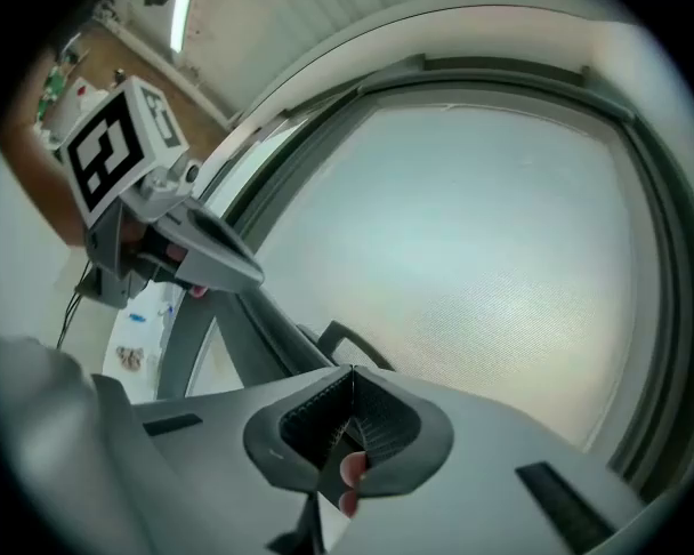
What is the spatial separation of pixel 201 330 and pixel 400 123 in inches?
35.55

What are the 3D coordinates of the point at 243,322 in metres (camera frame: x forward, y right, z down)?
(0.258, -0.171, 0.074)

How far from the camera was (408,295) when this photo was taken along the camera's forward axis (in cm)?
22.6

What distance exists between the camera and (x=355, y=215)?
0.334 meters

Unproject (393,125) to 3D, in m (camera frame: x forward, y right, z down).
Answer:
(0.423, 0.139, -0.473)

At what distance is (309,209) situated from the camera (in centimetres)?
42.0

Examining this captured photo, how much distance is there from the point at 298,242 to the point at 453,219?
1.034 feet

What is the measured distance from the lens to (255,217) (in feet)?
1.428

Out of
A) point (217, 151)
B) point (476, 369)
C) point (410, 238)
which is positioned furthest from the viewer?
point (217, 151)

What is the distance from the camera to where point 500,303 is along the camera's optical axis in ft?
0.542

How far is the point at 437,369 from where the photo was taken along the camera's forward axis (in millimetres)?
174

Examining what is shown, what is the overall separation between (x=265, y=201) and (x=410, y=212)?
0.385m

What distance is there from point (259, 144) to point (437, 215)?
2.191m

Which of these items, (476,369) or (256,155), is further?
(256,155)

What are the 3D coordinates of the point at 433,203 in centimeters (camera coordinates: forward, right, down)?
(26.0, 14.5, -12.5)

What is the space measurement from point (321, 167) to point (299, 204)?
0.158 m

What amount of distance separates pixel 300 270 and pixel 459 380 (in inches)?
12.59

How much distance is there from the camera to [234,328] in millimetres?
273

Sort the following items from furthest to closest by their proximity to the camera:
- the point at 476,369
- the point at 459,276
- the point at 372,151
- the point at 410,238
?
1. the point at 372,151
2. the point at 410,238
3. the point at 459,276
4. the point at 476,369

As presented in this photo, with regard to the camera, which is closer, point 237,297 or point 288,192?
point 237,297

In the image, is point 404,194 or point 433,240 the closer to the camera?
point 433,240

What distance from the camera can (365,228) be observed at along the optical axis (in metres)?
0.307

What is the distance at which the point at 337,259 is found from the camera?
310 mm
